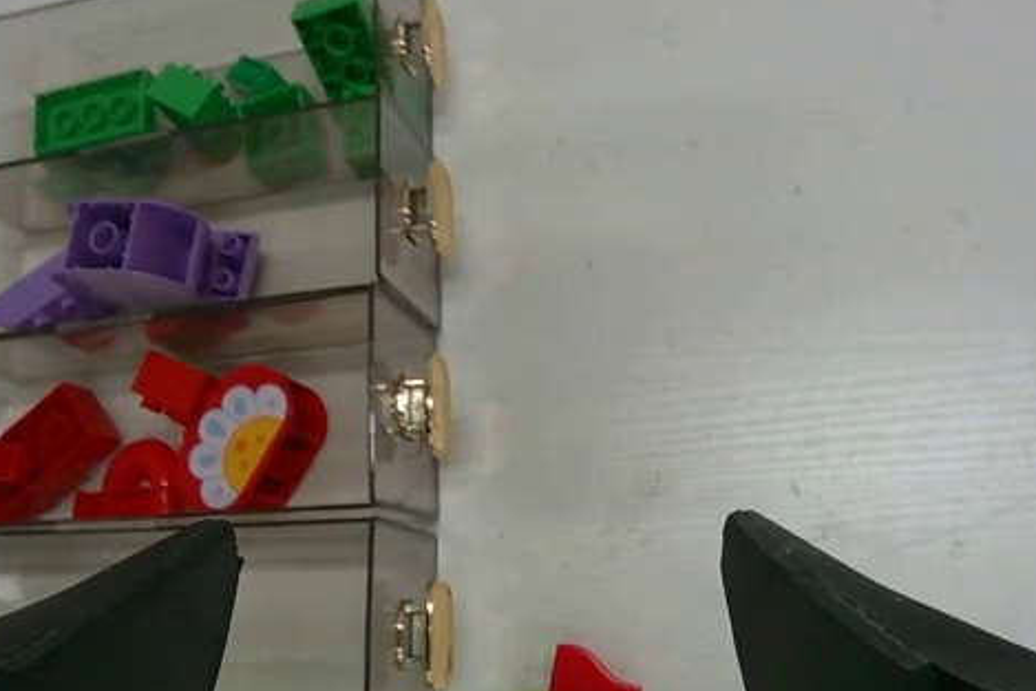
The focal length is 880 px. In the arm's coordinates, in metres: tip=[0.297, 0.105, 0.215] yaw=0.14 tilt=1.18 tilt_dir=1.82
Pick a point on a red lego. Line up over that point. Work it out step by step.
Red lego: pixel (584, 681)
Where the gripper would land: (626, 613)
Offset right in the image ~ -0.015 m
Offset up in the image ~ -0.024 m
Image right, in the arm's axes = (cos(yaw), sin(yaw)) = (cos(0.14), sin(0.14)) = (0.990, 0.140)
Image up, in the arm's axes = (-sin(yaw), cos(yaw)) = (-0.140, 0.990)
Move = offset right * image right + offset up * image up = -0.015 * (0.990, 0.140) + (-0.024) * (-0.140, 0.990) = (-0.011, -0.026) m
Target = tip + move = (0.297, 0.105) + (-0.011, -0.026) = (0.286, 0.079) m
Length of the move = sqrt((-0.011)**2 + (-0.026)**2) = 0.028 m
Lined up before the move (within 0.02 m)? 0.028 >= 0.02, so no
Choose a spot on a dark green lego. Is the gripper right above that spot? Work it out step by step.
Dark green lego: pixel (98, 111)
Where the gripper would land: (626, 613)
Offset right in the image ~ -0.240 m
Offset up in the image ~ 0.242 m
Image right, in the arm's axes = (cos(yaw), sin(yaw)) = (cos(0.14), sin(0.14)) = (0.990, 0.140)
Image up, in the arm's axes = (-sin(yaw), cos(yaw)) = (-0.140, 0.990)
Move = offset right * image right + offset up * image up = -0.240 * (0.990, 0.140) + 0.242 * (-0.140, 0.990) = (-0.271, 0.206) m
Target = tip + move = (0.297, 0.105) + (-0.271, 0.206) = (0.026, 0.311) m
Length of the move = sqrt((-0.271)**2 + 0.206**2) = 0.340 m
Lined up (within 0.02 m)? 0.340 >= 0.02, so no
